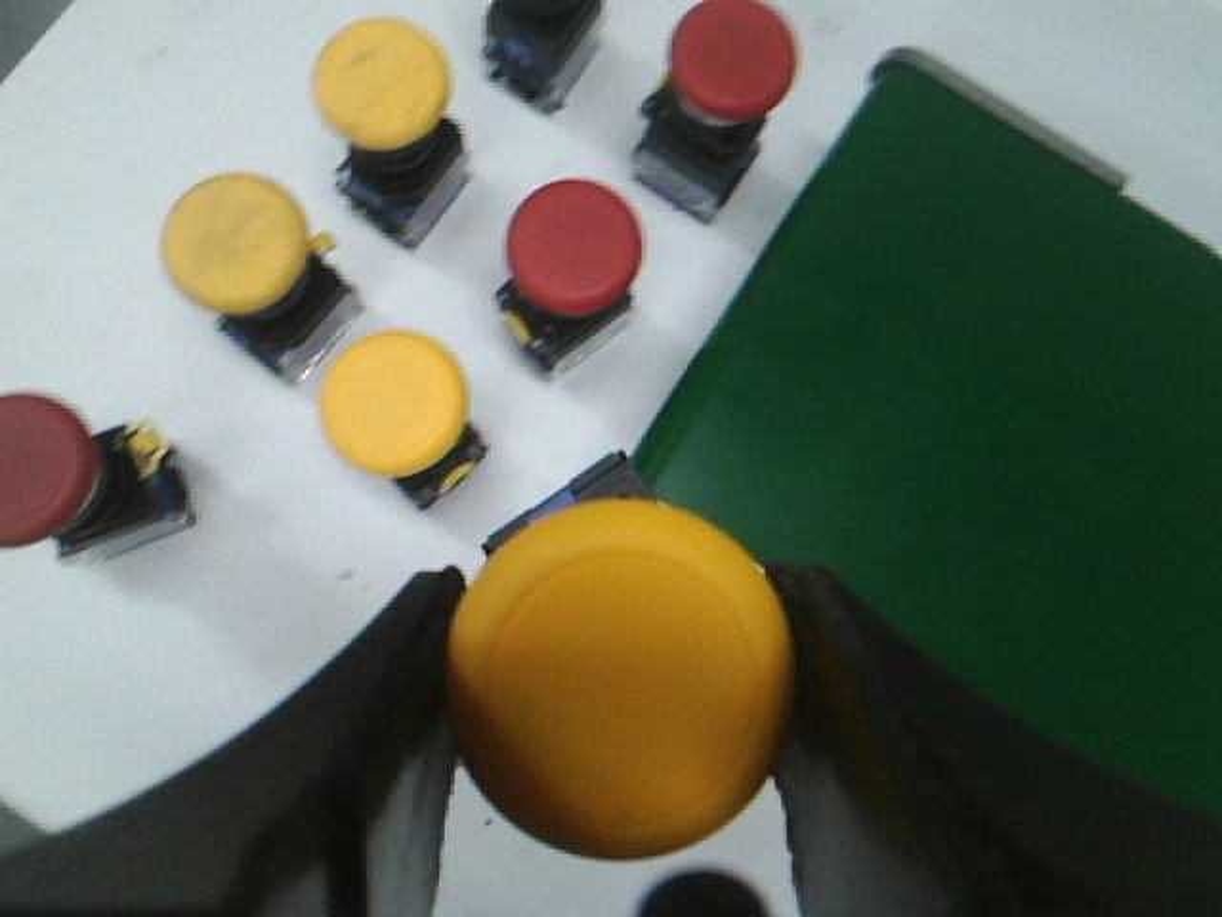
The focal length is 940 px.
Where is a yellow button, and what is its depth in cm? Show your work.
Position in the image: (621, 648)
Edge pixels: (621, 501), (621, 856)
Apparent size = 856 - 501 = 355 px
Actual size ~ 3.7 cm
Distance = focal length * actual size / apparent size = 940 * 3.7 / 355 = 9.8 cm
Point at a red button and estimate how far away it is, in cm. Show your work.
Position in the image: (575, 234)
Edge pixels: (575, 180), (575, 316)
Apparent size = 316 - 180 = 136 px
Actual size ~ 3.8 cm
Distance = focal length * actual size / apparent size = 940 * 3.8 / 136 = 26.3 cm
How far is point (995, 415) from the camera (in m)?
0.264
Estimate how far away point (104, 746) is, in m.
0.291
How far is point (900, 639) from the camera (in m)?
0.093
